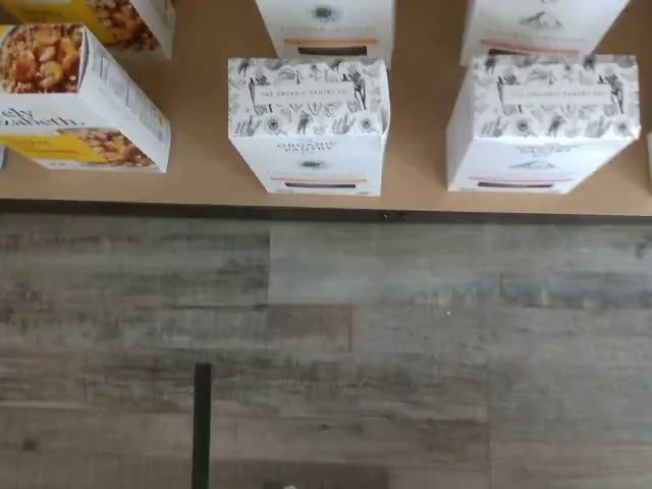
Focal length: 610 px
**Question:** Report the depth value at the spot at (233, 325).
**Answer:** approx. 70.5 centimetres

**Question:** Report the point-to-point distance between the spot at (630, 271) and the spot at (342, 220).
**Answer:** approx. 32.4 centimetres

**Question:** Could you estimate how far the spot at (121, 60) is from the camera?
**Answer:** approx. 68.1 centimetres

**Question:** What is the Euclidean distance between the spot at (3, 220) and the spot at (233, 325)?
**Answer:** approx. 31.0 centimetres

